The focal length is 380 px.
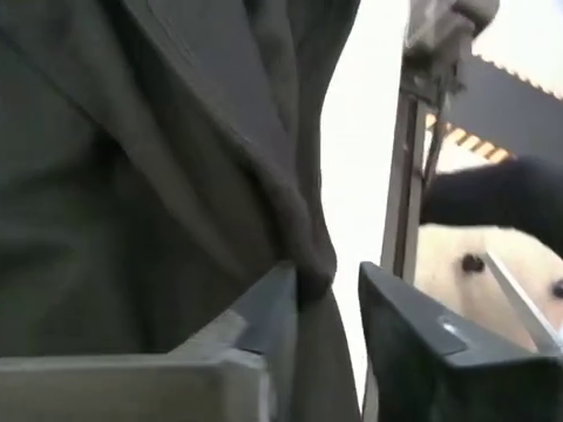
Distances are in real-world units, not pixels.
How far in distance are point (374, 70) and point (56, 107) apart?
0.17 metres

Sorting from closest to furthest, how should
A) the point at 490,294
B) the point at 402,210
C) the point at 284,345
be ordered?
1. the point at 284,345
2. the point at 402,210
3. the point at 490,294

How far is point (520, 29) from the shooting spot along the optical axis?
1803 mm

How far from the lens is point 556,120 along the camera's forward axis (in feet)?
5.38

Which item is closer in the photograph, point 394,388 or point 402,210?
point 394,388

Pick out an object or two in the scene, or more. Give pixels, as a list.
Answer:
- black garment (311,294)

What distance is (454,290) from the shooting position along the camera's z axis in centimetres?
117.8

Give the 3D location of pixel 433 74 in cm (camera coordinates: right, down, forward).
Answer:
(8.9, -8.0, 22.1)

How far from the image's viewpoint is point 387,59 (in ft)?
0.76

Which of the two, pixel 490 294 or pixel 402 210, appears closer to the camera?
pixel 402 210

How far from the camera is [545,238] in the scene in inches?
29.80

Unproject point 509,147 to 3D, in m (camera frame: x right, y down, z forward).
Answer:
(0.909, -0.255, 1.482)

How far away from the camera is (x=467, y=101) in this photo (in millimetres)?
1502

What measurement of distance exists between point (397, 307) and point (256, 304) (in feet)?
0.09

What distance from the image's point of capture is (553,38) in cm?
186.5

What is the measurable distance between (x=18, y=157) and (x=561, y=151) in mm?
1938

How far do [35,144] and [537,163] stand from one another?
0.89 metres

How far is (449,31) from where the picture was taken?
0.21m
